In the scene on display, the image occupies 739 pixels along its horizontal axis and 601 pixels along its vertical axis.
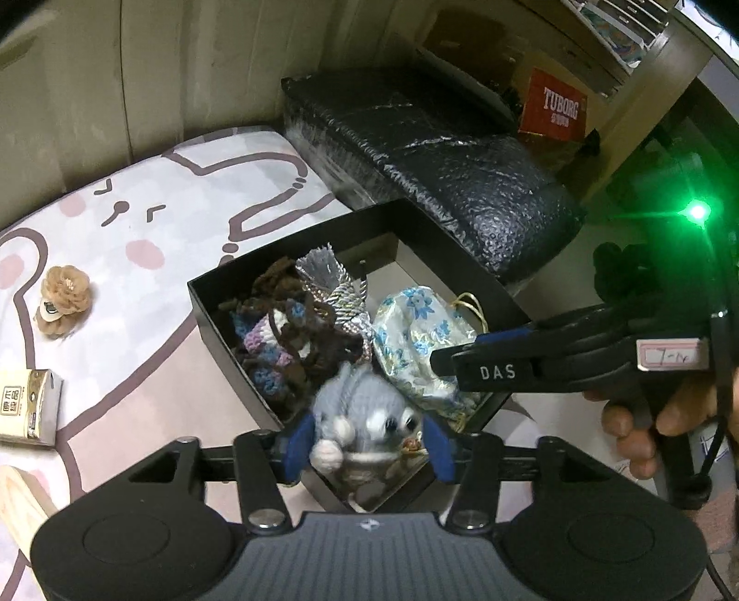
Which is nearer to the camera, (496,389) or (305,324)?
(496,389)

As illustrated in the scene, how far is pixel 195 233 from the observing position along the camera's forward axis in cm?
28.2

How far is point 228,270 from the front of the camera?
200mm

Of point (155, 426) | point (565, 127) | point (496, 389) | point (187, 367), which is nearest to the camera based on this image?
point (496, 389)

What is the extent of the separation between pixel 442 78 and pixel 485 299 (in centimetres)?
34.8

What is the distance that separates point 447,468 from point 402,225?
24.4 cm

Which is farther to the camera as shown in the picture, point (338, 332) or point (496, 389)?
point (338, 332)

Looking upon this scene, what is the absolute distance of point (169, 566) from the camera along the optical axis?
0.04 m

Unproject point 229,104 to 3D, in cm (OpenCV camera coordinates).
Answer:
(-17.2, -28.7, 33.1)

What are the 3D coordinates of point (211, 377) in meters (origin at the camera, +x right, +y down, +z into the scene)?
(-0.112, 0.029, 0.228)

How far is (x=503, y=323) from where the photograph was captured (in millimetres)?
269

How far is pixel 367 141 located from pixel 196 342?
0.24 meters

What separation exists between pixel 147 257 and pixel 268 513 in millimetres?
283

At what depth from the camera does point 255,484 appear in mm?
74

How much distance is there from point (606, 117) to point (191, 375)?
977 mm

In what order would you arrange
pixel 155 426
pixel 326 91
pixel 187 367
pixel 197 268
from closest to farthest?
1. pixel 155 426
2. pixel 187 367
3. pixel 197 268
4. pixel 326 91

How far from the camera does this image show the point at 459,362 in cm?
16.1

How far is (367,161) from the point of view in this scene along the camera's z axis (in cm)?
29.7

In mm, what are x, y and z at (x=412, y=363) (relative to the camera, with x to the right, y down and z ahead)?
(29, 18, 230)

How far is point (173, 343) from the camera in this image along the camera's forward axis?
0.23 meters

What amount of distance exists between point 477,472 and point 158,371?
227 mm

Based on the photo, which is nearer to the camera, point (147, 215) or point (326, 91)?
point (147, 215)

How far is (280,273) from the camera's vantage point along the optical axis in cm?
21.7
